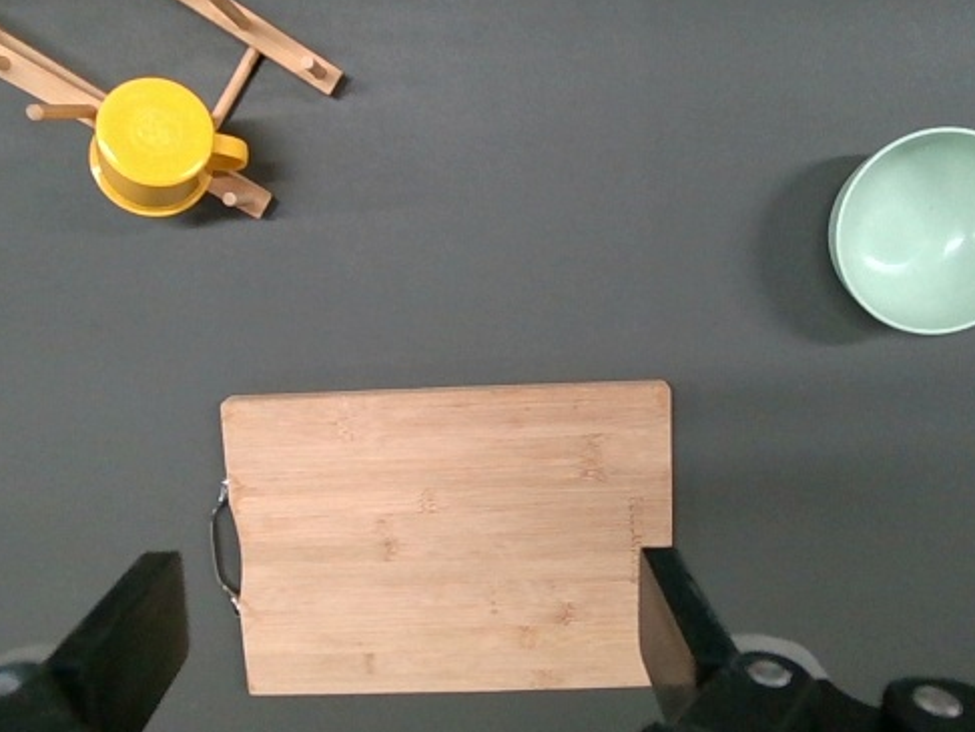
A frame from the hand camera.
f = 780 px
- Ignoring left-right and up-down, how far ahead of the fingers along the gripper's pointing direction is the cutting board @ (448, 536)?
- 408 millimeters along the approach axis.
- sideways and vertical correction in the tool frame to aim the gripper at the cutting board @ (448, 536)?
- Move the gripper 2 millimeters left and 148 millimeters down.
